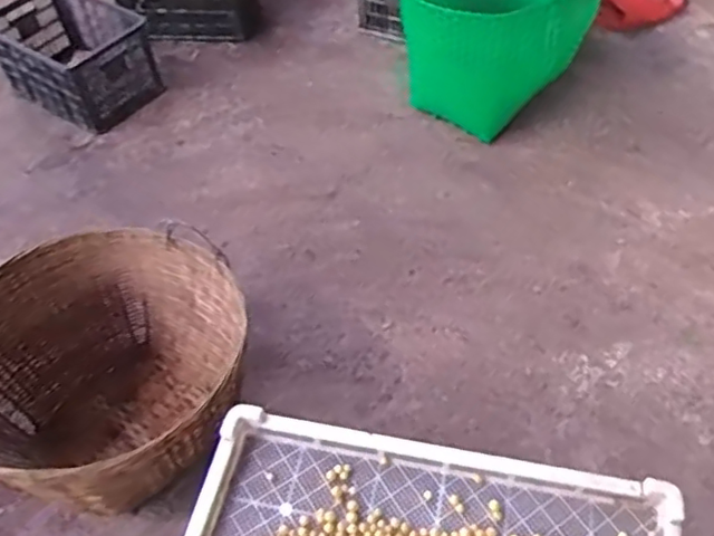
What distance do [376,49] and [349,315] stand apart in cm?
104.7

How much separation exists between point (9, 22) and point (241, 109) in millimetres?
673

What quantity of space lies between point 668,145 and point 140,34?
5.265ft

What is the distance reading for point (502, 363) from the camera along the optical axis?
5.394 ft

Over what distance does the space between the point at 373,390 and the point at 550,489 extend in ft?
1.79

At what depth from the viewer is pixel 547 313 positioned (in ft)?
5.72

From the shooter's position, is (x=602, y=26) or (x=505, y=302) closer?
(x=505, y=302)

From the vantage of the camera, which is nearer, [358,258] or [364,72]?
[358,258]

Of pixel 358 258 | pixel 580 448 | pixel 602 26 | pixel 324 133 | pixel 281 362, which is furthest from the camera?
pixel 602 26

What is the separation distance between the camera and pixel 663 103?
85.99 inches

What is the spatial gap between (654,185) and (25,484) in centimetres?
173.7

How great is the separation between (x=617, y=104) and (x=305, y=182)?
1.05 m

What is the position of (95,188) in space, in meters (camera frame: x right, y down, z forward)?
(-0.725, -0.222, 1.977)

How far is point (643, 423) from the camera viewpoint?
1.52 metres

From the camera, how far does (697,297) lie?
1.73 meters

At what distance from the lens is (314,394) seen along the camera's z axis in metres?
1.60

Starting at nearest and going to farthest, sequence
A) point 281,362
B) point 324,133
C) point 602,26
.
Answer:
point 281,362 → point 324,133 → point 602,26

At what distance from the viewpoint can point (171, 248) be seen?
1.47 meters

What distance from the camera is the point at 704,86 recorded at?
2212 millimetres

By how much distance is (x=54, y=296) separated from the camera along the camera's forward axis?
1476 mm

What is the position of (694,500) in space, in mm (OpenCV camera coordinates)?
(713, 491, 1414)

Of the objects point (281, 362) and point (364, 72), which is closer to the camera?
point (281, 362)

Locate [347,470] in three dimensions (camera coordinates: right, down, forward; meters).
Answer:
(-0.015, 0.346, 1.182)
